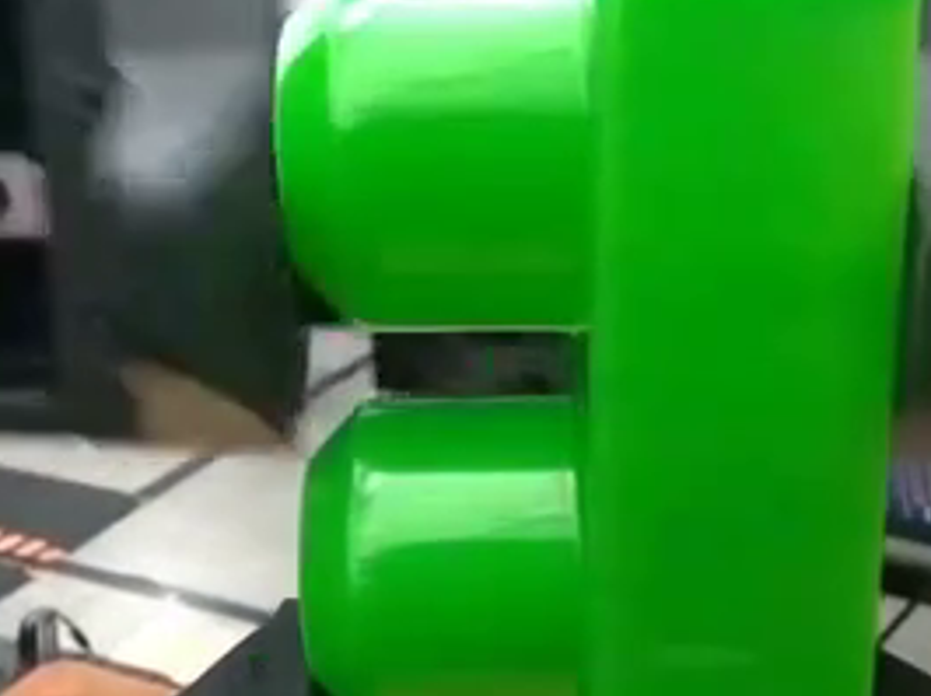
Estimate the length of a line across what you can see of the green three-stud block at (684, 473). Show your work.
Actual size ≈ 4.2 cm
Endpoints: (317, 468), (884, 477)
Size in the image = √((884 - 317)² + (477 - 468)²) = 567 px
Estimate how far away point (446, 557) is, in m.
0.084
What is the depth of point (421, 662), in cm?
8.4
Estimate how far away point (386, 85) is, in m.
0.070
